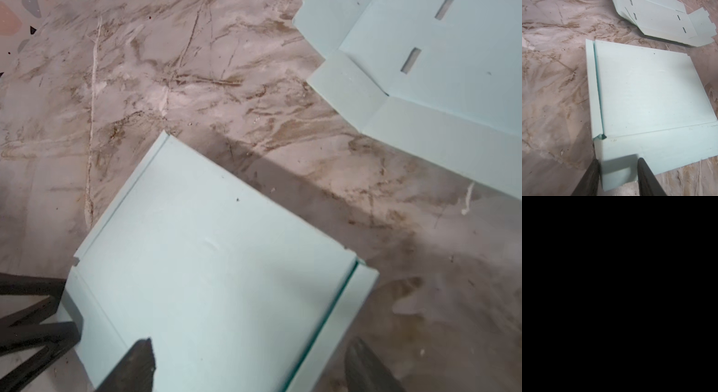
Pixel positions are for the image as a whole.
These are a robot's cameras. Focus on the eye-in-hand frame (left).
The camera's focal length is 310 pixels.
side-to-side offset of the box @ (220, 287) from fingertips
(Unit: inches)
The lateral offset of the box @ (220, 287) from the gripper fingertips is 0.5 in to the left.
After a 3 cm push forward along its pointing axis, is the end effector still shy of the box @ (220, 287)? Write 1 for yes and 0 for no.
1
